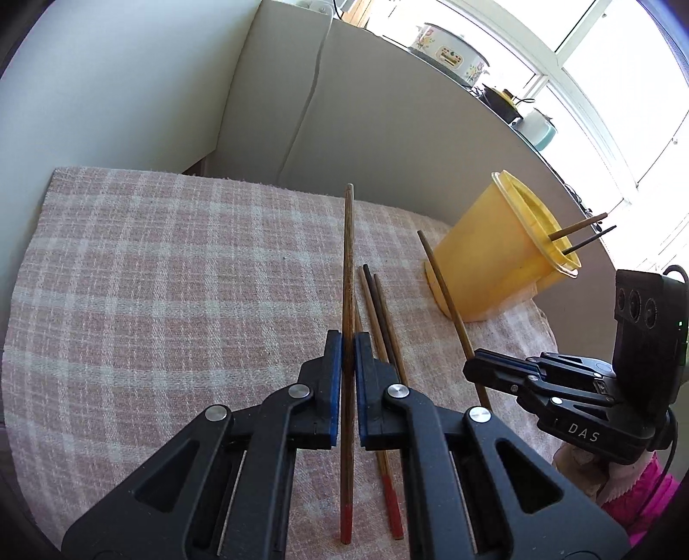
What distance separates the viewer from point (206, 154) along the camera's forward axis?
38.5 centimetres

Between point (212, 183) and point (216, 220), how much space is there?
0.156 feet

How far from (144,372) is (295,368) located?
0.331 feet

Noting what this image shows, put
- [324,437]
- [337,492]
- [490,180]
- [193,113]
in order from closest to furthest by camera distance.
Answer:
[324,437] → [337,492] → [193,113] → [490,180]

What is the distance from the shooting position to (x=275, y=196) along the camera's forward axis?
247mm

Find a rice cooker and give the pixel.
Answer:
[448, 52]

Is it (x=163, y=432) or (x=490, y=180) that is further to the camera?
(x=490, y=180)

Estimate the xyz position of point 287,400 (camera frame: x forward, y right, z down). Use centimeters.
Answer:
(7.1, -1.7, 3.8)

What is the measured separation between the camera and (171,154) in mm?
288

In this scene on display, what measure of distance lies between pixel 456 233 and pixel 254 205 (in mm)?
218

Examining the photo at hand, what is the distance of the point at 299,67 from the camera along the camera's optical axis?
1.038 feet

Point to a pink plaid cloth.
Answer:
[172, 280]

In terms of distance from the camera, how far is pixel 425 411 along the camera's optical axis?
6.5 cm

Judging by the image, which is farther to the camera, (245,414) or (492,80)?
(492,80)

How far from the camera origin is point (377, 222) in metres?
0.298

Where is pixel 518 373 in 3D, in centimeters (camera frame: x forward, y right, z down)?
(14.0, 11.6, 6.8)

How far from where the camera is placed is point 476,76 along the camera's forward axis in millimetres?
583

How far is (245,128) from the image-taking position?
1.343 ft

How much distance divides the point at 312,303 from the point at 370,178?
0.989 feet
